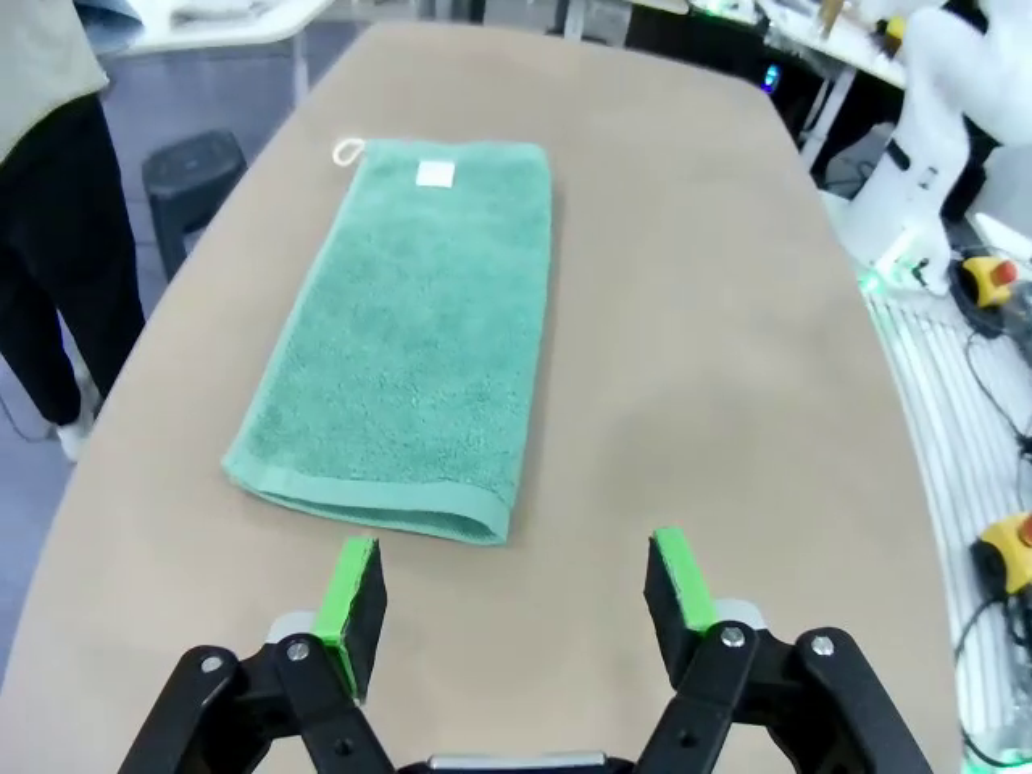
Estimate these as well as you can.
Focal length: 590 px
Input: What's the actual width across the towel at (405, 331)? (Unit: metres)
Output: 0.18 metres
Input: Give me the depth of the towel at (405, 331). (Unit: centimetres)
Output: 39 centimetres
